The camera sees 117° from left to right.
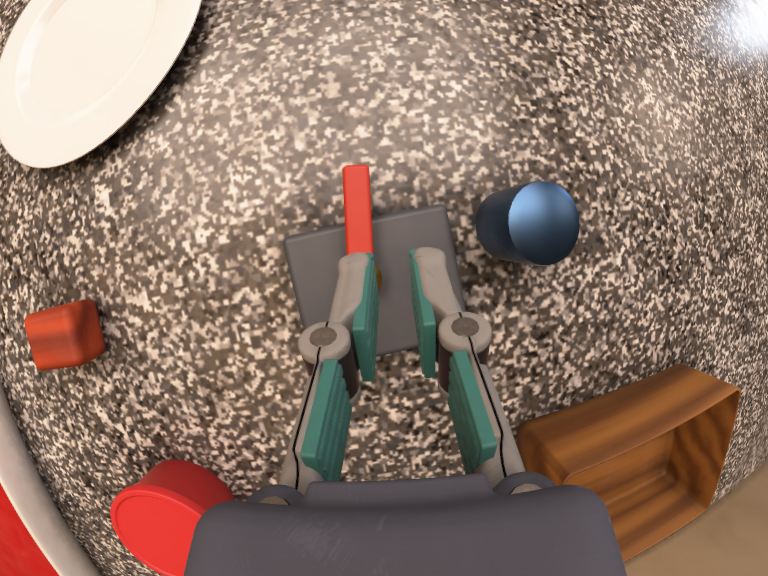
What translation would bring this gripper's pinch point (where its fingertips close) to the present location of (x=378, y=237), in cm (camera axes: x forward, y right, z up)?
(12.2, -0.8, 3.9)

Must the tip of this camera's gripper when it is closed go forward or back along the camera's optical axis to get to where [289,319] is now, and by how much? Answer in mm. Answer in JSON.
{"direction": "forward", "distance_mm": 138}

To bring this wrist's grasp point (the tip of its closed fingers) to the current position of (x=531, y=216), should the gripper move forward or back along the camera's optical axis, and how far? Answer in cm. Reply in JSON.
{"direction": "forward", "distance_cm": 8.0}

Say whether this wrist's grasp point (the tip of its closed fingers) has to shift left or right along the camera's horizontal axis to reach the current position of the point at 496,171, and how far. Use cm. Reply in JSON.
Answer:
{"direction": "right", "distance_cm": 8.4}

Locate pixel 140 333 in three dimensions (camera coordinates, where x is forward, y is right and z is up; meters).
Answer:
(0.264, -0.201, -0.038)

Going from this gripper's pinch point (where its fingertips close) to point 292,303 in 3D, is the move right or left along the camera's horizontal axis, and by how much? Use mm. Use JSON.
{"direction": "left", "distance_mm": 72}

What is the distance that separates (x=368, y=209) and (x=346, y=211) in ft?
0.048

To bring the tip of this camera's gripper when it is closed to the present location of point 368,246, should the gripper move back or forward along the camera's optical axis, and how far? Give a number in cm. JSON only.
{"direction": "forward", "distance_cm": 11.0}

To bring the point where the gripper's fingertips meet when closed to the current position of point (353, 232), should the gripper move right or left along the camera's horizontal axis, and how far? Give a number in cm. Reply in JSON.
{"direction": "left", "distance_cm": 2.4}

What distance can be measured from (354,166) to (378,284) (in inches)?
3.15

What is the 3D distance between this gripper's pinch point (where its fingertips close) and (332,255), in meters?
0.130

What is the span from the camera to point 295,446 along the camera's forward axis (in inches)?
2.97

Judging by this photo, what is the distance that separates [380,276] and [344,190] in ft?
0.203

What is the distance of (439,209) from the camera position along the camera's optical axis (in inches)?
10.22

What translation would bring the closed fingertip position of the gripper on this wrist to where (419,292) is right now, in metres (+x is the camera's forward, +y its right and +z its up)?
(-0.019, 0.007, 0.003)

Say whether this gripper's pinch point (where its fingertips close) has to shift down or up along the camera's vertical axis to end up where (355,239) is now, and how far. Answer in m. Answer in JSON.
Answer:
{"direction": "up", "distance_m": 0.036}

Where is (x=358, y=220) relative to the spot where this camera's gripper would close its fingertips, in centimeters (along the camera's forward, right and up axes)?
(10.7, -2.1, 4.8)

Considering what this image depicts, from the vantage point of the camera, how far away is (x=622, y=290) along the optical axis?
29.8cm

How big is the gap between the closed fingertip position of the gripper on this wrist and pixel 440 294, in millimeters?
25

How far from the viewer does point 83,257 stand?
25.0cm
